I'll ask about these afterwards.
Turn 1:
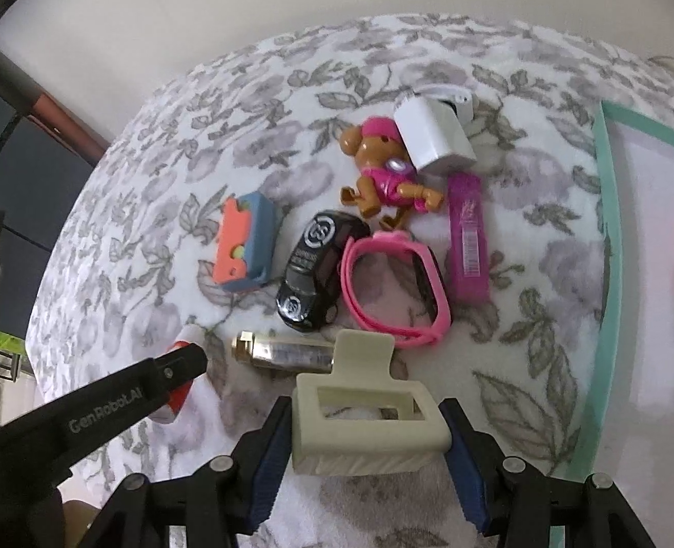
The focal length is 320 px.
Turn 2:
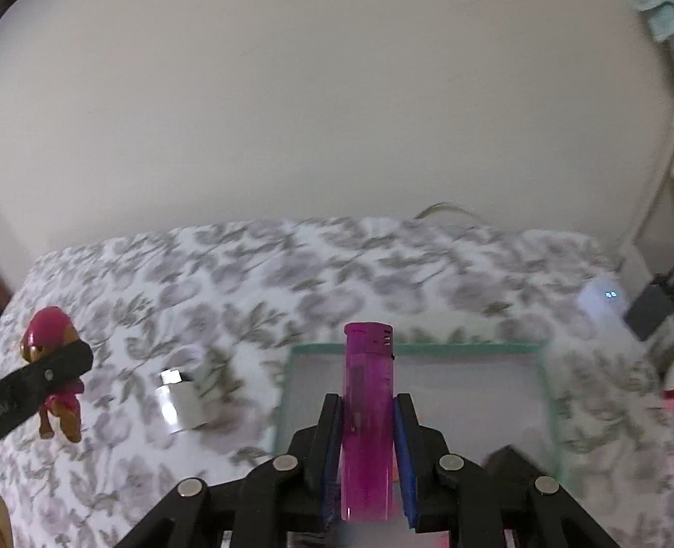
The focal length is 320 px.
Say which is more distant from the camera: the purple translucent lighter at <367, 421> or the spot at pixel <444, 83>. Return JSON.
{"value": "spot at pixel <444, 83>"}

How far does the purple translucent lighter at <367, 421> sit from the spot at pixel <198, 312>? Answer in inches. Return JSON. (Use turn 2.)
{"value_in": 12.2}

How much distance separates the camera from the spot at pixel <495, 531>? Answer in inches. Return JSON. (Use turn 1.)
{"value_in": 2.0}

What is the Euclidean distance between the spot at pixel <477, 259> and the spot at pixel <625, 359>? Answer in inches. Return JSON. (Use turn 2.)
{"value_in": 9.0}

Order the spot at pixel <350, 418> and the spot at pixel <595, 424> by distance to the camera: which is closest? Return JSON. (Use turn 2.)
{"value": "spot at pixel <350, 418>"}

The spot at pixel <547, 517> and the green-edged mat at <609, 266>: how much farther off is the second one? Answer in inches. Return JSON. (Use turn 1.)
{"value_in": 2.9}

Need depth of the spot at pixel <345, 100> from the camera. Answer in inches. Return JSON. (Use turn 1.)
{"value_in": 10.4}

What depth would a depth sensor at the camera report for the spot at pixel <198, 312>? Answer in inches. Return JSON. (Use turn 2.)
{"value_in": 14.1}

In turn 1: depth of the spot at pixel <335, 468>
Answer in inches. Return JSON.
{"value_in": 3.4}

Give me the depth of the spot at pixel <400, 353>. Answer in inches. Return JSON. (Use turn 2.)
{"value_in": 10.7}

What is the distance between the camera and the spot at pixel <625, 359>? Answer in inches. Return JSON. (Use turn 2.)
{"value_in": 9.5}

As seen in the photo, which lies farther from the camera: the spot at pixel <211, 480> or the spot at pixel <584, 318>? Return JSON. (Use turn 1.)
{"value": "spot at pixel <584, 318>"}

